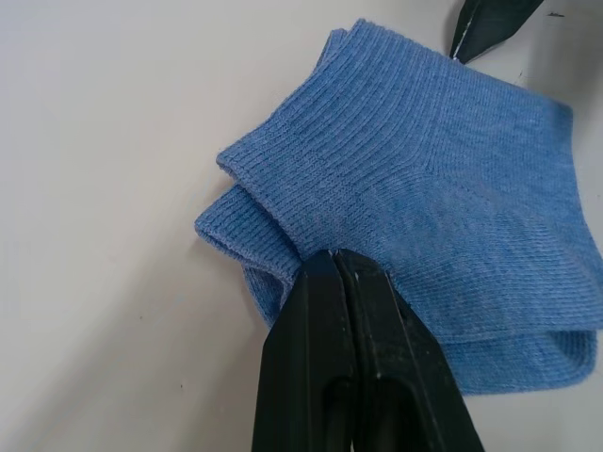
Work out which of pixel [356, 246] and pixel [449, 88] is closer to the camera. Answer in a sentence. Comparing how far pixel [356, 246] and pixel [449, 88] are from the camera, the nearer is pixel [356, 246].
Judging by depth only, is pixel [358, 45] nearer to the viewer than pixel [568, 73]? Yes
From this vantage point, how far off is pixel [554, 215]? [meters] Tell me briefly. Measured from the camera, pixel [554, 215] is 0.107m away.
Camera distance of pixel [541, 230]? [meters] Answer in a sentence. From the look of it, pixel [541, 230] is 0.098m from the camera.
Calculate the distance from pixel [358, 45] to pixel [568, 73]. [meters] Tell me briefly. The straight-line distance between pixel [358, 45] and pixel [568, 73] is 0.104m.
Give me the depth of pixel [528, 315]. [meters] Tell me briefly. Pixel [528, 315] sits 0.085m from the camera.
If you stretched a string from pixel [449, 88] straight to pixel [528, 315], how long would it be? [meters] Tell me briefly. Measured point to point, pixel [449, 88] and pixel [528, 315] are 0.075m apart.
